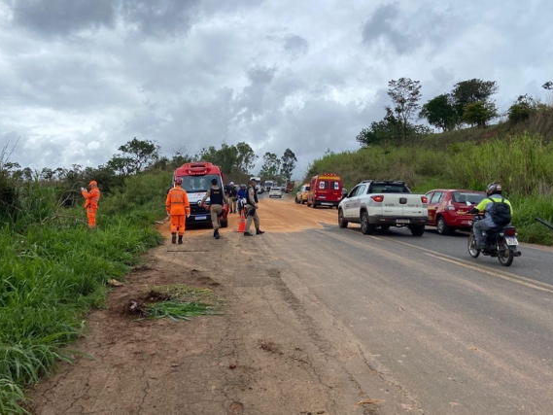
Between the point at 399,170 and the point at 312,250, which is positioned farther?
the point at 399,170

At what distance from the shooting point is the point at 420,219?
15520 millimetres

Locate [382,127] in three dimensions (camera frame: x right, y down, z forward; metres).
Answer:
(12.92, -9.77, 63.47)

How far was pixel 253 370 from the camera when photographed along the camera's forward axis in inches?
170

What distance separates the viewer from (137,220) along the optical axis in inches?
709

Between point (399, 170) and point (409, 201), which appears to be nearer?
point (409, 201)

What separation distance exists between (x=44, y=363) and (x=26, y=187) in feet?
21.4

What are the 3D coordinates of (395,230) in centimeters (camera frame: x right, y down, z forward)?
(414, 82, 1822)

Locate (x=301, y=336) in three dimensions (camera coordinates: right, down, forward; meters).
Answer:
(0.26, 1.34, 5.29)

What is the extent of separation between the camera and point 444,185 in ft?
105

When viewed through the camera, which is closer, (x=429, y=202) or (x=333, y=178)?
(x=429, y=202)

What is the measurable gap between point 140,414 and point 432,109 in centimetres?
6105

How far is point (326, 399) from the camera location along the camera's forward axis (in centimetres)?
377

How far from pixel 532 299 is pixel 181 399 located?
213 inches

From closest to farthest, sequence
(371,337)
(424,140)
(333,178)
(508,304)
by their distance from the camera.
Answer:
(371,337)
(508,304)
(333,178)
(424,140)

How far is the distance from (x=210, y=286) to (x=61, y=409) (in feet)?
13.8

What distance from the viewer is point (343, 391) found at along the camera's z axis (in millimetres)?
3940

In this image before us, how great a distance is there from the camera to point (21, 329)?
4541 millimetres

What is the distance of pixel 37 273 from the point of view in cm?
625

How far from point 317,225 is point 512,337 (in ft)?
47.7

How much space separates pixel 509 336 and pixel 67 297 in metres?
5.04

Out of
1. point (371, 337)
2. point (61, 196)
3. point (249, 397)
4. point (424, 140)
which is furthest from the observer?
point (424, 140)

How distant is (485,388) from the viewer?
160 inches
